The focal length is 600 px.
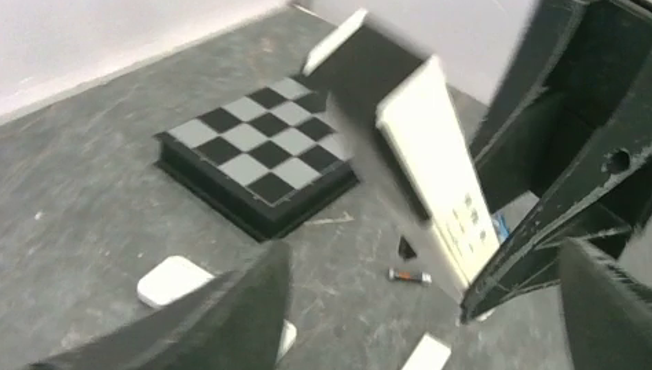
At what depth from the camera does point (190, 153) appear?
610mm

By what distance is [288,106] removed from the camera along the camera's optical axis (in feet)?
2.29

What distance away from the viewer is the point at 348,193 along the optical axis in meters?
0.66

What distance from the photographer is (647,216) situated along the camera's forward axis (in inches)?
8.69

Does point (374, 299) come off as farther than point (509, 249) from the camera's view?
Yes

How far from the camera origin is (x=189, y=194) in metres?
0.62

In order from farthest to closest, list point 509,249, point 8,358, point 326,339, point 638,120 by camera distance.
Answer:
point 326,339, point 8,358, point 509,249, point 638,120

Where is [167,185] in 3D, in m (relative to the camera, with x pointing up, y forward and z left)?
(0.000, 0.625, 0.153)

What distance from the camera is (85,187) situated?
1.988ft

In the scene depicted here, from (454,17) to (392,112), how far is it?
794 millimetres

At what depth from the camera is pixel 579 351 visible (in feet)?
0.39

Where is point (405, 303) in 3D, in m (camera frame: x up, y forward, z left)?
(-0.112, 0.561, -0.076)

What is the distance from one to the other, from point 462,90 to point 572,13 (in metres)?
0.73

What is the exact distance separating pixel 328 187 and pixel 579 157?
0.42m

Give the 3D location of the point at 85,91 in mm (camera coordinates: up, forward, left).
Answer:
(104, 713, 261)

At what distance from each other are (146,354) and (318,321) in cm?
45.7

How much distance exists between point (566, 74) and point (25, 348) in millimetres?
434

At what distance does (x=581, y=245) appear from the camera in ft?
0.42

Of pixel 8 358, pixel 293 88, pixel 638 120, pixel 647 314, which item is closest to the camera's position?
pixel 647 314

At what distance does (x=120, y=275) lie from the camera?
21.13 inches

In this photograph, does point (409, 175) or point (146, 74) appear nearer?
point (409, 175)

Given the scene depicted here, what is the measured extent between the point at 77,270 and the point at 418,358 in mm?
296

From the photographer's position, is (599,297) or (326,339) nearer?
(599,297)
